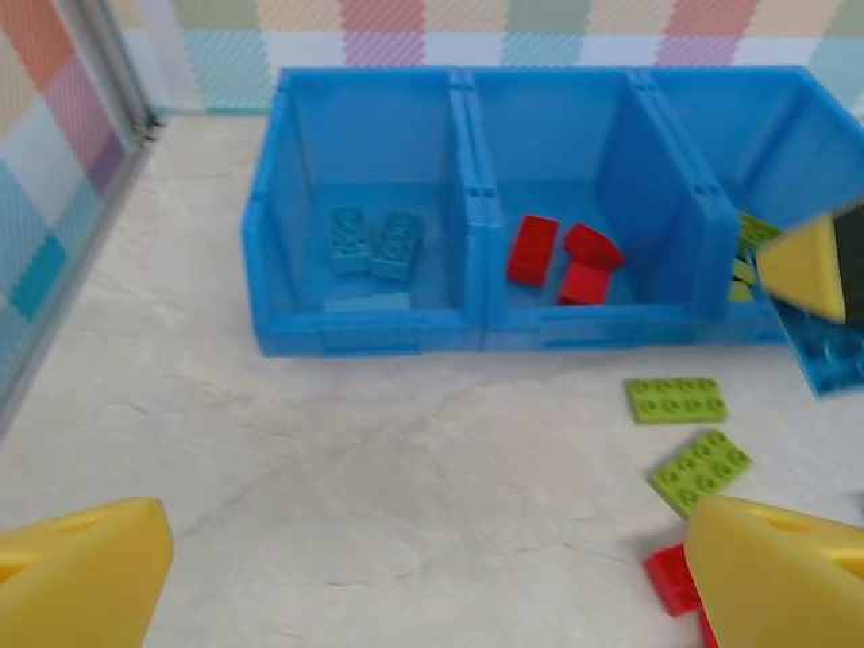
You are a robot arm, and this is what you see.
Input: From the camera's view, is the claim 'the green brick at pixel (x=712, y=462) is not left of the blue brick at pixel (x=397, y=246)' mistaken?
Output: no
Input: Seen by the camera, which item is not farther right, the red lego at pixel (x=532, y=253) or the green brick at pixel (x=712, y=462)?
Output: the red lego
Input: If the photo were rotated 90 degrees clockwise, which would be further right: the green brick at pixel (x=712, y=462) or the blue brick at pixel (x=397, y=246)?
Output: the blue brick
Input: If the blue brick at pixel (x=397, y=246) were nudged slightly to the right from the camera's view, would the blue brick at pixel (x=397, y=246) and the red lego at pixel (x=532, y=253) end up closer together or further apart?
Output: closer together
